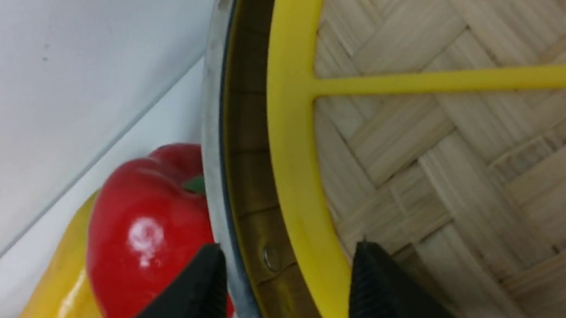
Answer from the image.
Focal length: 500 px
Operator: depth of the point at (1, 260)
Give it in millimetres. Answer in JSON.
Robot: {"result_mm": 280}
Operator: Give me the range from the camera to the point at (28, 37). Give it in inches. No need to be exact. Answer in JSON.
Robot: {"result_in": 7}
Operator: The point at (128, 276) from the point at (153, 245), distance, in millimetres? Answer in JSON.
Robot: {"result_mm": 15}
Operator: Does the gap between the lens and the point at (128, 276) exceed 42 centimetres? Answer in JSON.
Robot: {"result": false}
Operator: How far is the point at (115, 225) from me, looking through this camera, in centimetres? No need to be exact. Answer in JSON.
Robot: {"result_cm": 18}
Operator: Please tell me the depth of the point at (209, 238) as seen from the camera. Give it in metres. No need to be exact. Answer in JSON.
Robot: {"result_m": 0.16}
